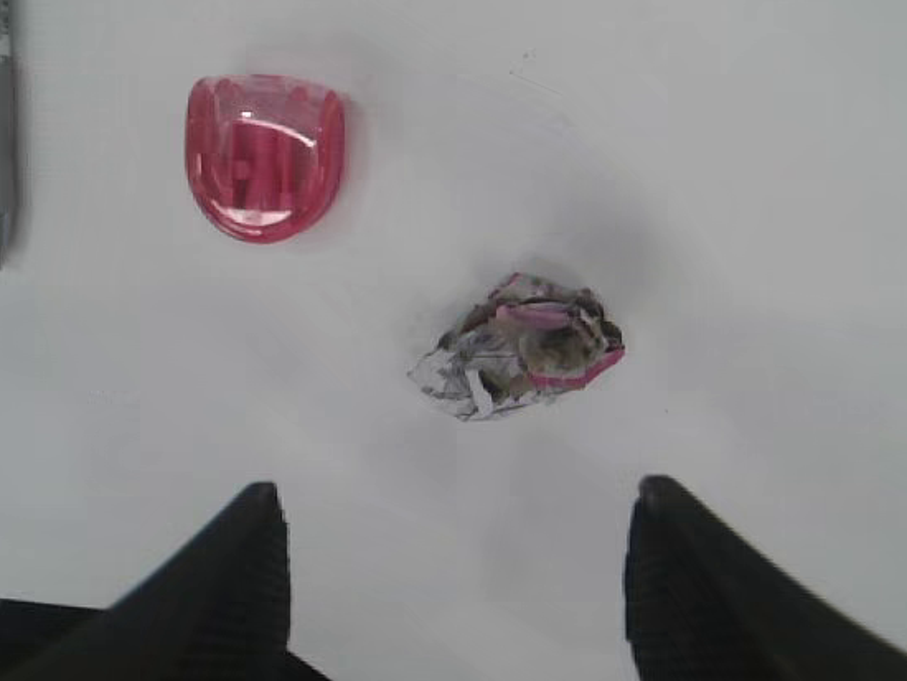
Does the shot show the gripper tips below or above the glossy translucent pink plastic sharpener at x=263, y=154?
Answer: below
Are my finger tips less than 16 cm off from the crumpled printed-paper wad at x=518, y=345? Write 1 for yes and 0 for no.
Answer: 1
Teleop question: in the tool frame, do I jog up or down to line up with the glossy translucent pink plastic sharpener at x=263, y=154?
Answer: up
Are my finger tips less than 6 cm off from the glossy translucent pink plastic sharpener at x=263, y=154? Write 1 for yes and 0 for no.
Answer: 0
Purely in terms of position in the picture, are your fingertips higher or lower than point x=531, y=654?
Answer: higher
